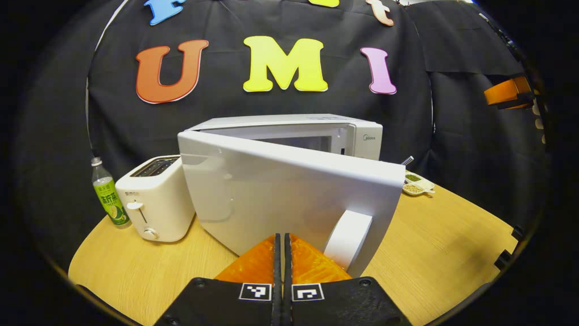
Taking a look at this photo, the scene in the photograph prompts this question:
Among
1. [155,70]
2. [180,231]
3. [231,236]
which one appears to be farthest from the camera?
[155,70]

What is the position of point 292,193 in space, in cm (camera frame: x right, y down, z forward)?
(0.2, 2.8, 14.7)

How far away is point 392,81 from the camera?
0.711 m

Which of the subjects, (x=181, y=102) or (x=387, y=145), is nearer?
(x=181, y=102)

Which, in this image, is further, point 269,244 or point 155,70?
point 155,70

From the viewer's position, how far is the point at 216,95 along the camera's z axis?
573 millimetres

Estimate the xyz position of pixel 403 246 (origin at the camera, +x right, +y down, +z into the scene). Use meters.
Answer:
(0.225, 0.189, 0.272)

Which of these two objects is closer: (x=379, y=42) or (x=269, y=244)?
(x=269, y=244)

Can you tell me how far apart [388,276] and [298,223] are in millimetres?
227

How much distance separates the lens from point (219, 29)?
48.9cm

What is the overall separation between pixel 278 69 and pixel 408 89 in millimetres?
668

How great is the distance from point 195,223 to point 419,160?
3.551 feet

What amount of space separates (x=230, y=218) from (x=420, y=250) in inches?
13.87

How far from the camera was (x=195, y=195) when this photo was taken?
0.273 m

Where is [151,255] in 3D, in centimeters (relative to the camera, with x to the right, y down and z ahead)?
(-27.1, 21.0, 23.6)

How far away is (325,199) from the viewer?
132mm

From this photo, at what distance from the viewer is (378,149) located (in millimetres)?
348

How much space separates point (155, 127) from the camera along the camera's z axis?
515 millimetres

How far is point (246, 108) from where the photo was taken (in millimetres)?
625

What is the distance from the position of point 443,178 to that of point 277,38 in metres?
1.150

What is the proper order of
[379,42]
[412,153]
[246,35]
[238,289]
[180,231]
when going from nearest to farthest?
[238,289] → [180,231] → [246,35] → [379,42] → [412,153]

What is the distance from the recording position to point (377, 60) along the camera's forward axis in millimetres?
671

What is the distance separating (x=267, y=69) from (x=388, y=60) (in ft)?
2.017
